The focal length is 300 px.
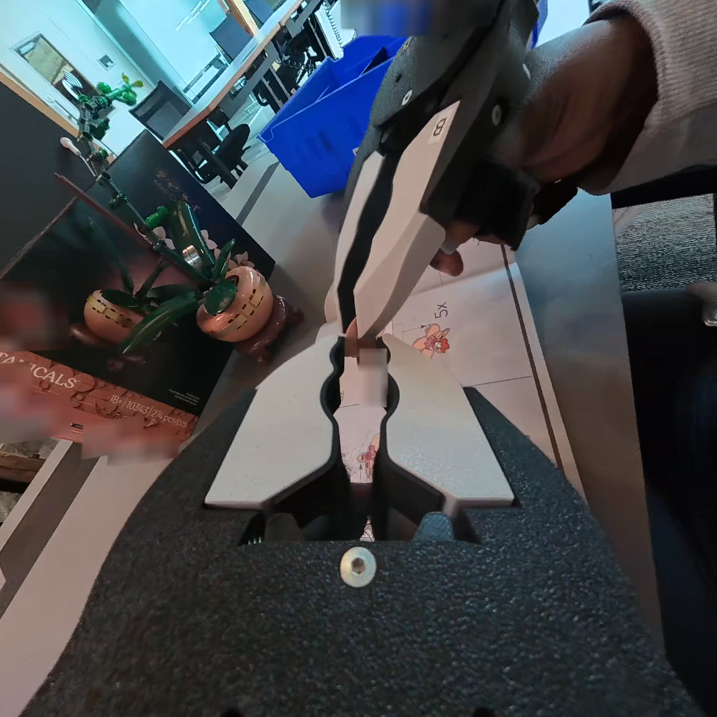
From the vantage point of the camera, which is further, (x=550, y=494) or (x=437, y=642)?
(x=550, y=494)

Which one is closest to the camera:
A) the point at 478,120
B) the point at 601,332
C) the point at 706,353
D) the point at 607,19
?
the point at 478,120

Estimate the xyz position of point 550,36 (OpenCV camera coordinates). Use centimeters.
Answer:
(22.3, -37.5, 35.0)

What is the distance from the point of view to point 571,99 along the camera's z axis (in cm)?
12.6

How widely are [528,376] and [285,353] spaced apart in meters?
0.23

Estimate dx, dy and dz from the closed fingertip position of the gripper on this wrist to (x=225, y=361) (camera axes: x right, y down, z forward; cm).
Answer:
(-16.4, 1.2, 22.6)

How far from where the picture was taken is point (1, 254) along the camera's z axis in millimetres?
302

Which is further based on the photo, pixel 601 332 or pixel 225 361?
pixel 225 361

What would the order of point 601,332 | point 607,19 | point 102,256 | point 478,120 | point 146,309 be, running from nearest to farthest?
point 478,120 < point 607,19 < point 601,332 < point 102,256 < point 146,309

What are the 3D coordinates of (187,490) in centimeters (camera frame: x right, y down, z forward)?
(-3.8, 2.9, 6.6)

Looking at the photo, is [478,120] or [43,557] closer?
[478,120]

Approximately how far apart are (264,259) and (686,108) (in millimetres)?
399

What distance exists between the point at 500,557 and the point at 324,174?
0.46 metres

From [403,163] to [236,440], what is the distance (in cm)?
12.4

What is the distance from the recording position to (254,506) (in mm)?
63

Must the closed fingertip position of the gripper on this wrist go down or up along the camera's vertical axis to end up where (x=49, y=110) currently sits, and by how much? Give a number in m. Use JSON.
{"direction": "up", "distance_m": 0.271}

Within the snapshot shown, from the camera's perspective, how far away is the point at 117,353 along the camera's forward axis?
0.28 meters

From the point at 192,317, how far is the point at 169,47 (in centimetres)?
542.6

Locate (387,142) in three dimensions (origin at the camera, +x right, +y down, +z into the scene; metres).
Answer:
(0.014, -0.104, 0.145)

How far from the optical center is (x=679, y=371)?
23.2 cm

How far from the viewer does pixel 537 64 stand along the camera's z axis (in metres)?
0.12

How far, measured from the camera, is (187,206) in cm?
29.8

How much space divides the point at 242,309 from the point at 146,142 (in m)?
0.20

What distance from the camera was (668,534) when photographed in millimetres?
189

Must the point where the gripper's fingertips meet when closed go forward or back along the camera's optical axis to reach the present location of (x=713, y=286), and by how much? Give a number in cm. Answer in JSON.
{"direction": "forward", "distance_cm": 10.9}

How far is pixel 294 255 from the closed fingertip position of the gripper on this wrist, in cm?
32.5

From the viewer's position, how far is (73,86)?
3413mm
